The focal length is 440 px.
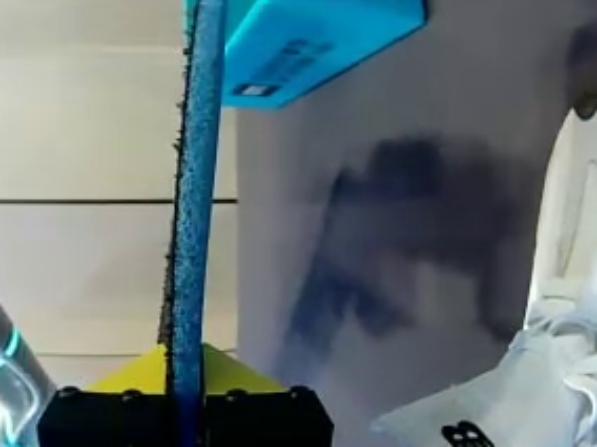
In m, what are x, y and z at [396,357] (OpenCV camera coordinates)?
(0.098, 0.127, 0.404)

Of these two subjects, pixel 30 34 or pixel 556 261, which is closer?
pixel 556 261

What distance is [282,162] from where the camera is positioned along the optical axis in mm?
657

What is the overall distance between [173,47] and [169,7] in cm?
17.1

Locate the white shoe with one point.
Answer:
(579, 362)

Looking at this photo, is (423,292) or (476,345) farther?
(423,292)

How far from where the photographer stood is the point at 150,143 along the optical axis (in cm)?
152.3

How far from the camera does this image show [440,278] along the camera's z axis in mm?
353

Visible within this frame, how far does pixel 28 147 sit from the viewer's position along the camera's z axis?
134.3cm

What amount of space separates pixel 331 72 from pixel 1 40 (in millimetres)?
1569

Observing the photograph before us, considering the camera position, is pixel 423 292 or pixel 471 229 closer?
pixel 471 229

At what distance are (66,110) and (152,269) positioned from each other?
0.692 metres

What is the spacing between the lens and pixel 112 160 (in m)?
1.464

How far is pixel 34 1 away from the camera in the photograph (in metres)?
1.338

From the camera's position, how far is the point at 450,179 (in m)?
0.337

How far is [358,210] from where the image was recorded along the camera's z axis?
1.547ft

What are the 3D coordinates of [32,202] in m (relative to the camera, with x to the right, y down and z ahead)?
(-0.918, -0.062, 1.339)

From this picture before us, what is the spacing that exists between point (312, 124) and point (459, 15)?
283 mm
